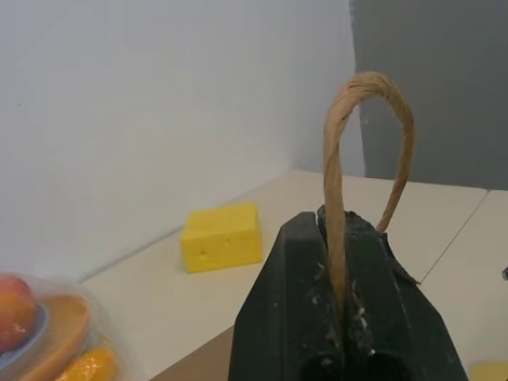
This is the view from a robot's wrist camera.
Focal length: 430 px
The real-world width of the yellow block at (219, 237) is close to 9.9 centimeters.
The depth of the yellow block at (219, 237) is 53.4 centimeters.
